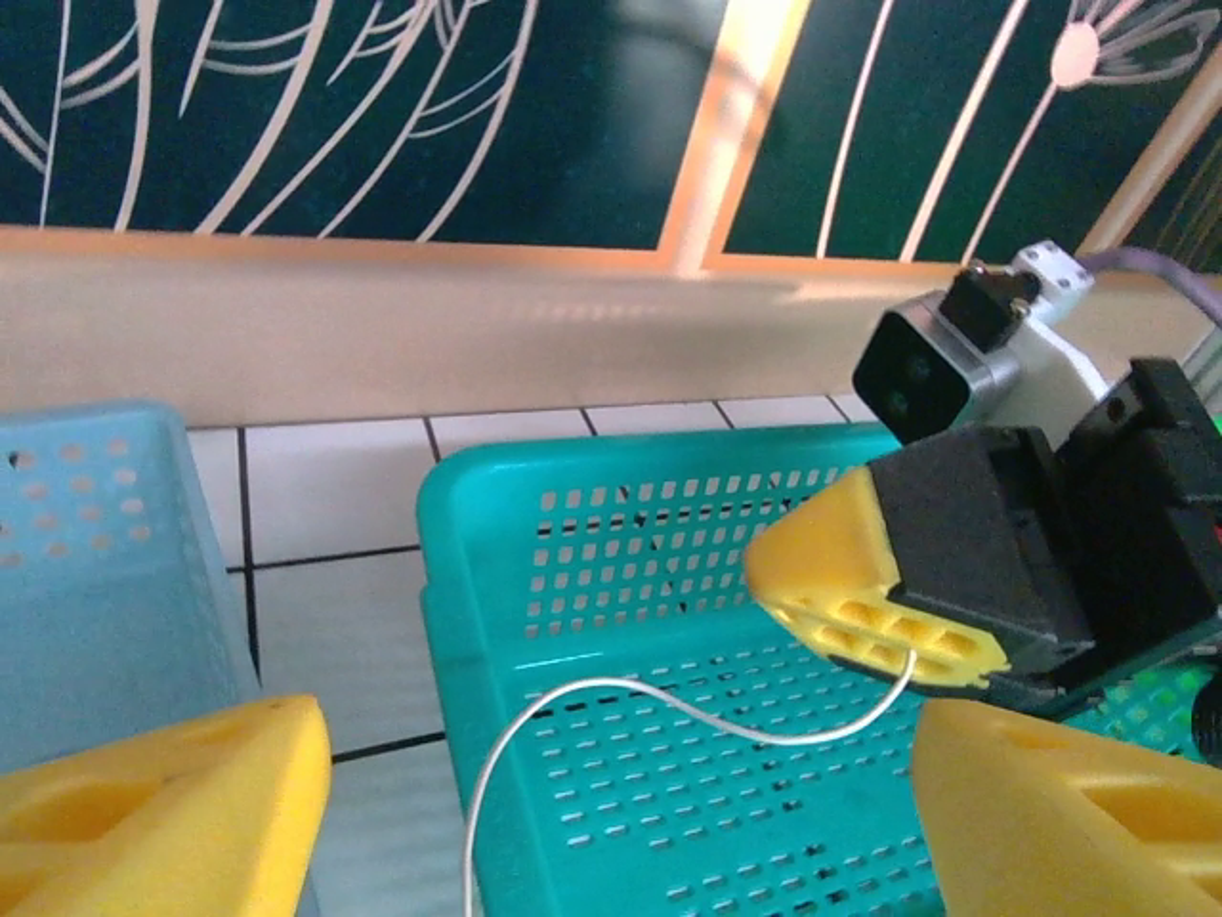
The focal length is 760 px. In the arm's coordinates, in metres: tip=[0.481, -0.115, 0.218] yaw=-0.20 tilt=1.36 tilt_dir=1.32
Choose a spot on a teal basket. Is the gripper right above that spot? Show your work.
Teal basket: pixel (575, 480)
Going straight down, the gripper lands: below the image
Error right in the image ≈ 0.009 m
Error up in the image ≈ 0.172 m
Image right, in the arm's axes = (cos(yaw), sin(yaw)) = (cos(-0.20), sin(-0.20)) = (0.980, -0.199)
Image up, in the arm's axes = (-sin(yaw), cos(yaw)) = (0.199, 0.980)
Move = error right * image right + error up * image up = 0.009 * (0.980, -0.199) + 0.172 * (0.199, 0.980) = (0.043, 0.167) m
New position = tip + move = (0.481, -0.115) + (0.043, 0.167) = (0.524, 0.052) m
Length of the move = sqrt(0.043^2 + 0.167^2) = 0.172 m
Lined up (within 0.02 m)? 0.172 >= 0.02, so no
